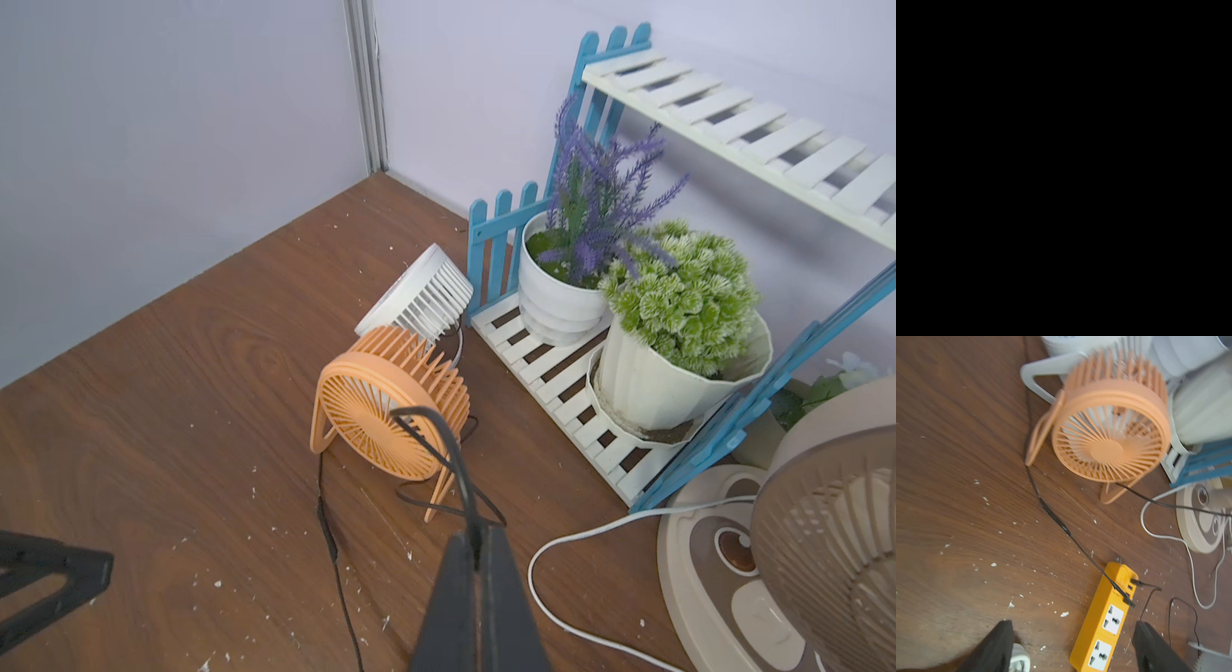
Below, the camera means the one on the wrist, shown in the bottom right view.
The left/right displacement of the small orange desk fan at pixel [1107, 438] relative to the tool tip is 1.6 inches right.
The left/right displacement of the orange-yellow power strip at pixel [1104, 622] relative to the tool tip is 1.9 inches right.
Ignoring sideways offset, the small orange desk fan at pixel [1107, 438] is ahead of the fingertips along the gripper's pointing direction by 6.2 inches.
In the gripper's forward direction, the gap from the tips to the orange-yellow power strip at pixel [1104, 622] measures 4.7 inches.
